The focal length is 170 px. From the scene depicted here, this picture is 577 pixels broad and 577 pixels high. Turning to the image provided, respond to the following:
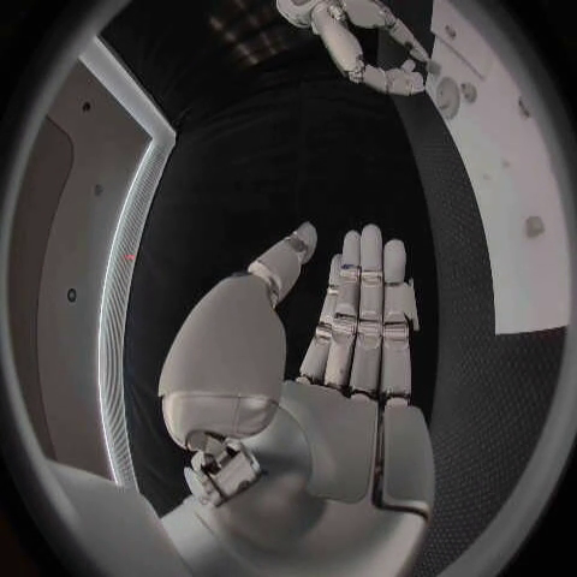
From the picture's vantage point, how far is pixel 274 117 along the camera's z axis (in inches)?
34.38

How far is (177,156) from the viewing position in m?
1.101

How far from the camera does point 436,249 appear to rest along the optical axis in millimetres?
235

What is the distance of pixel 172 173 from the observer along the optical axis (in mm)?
1055

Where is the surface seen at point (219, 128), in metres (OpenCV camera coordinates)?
(-0.582, -1.053, 1.019)

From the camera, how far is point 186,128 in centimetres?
117.3

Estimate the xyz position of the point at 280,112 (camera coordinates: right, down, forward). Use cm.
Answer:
(-6.9, -96.0, 86.9)

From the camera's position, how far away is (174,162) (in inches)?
42.79

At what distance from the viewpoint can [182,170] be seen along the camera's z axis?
102.2cm

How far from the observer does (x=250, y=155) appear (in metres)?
0.848

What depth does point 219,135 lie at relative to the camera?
993 millimetres
